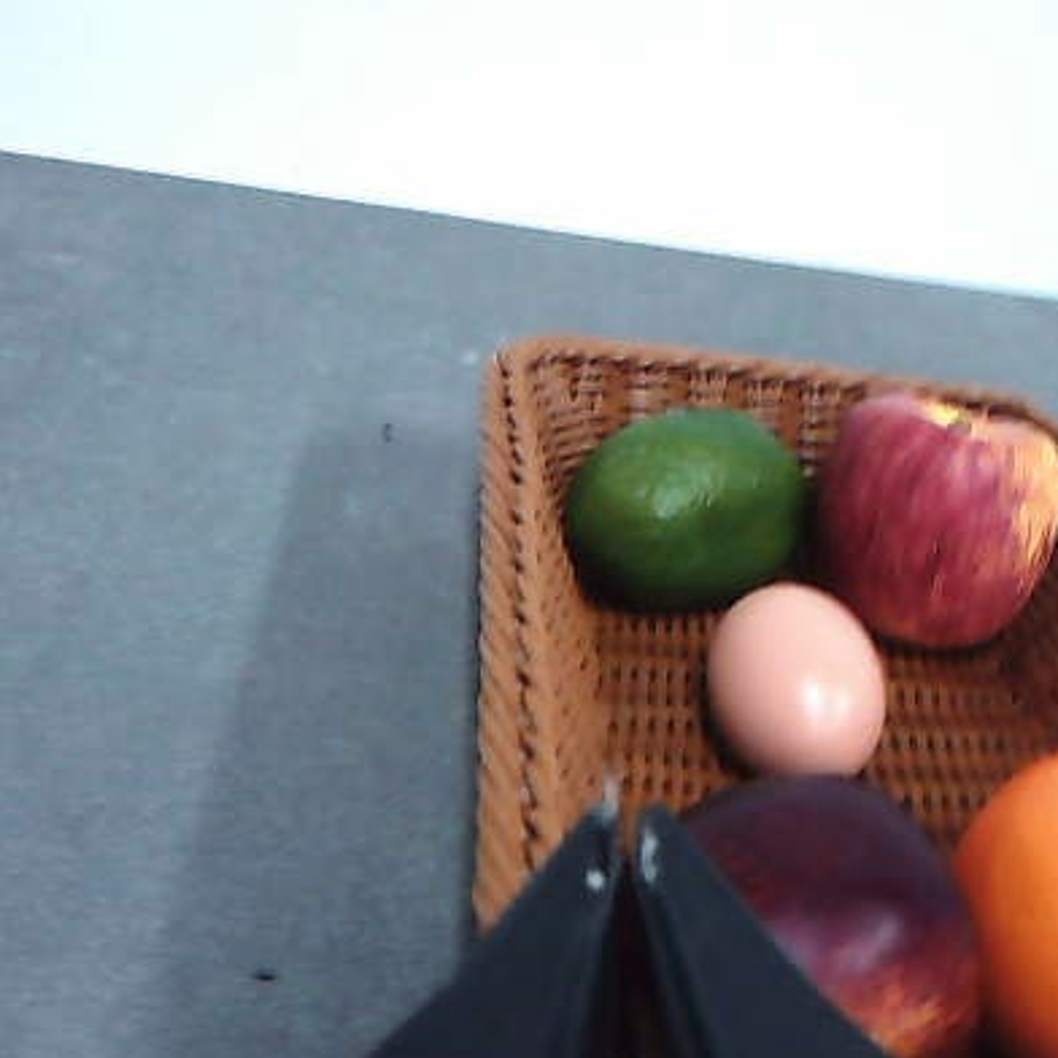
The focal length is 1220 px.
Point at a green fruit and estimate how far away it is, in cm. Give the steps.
Location: (689, 500)
Edges: (568, 508), (802, 508)
Size in pixels = 802 - 568 = 234 px
Actual size: about 7.0 cm
Depth = focal length * actual size / size in pixels = 1220 * 7.0 / 234 = 36.5 cm
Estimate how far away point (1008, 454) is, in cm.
34.6
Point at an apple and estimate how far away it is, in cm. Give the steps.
Location: (940, 497)
Edges: (907, 641), (963, 407)
Size in pixels = sqrt((963 - 907)^2 + (641 - 407)^2) = 241 px
Actual size: about 7.1 cm
Depth = focal length * actual size / size in pixels = 1220 * 7.1 / 241 = 35.9 cm
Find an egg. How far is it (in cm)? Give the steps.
Location: (792, 676)
Edges: (708, 678), (881, 678)
Size in pixels = 881 - 708 = 173 px
Actual size: about 4.2 cm
Depth = focal length * actual size / size in pixels = 1220 * 4.2 / 173 = 29.6 cm
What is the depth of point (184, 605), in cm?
35.3
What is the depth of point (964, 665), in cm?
37.6
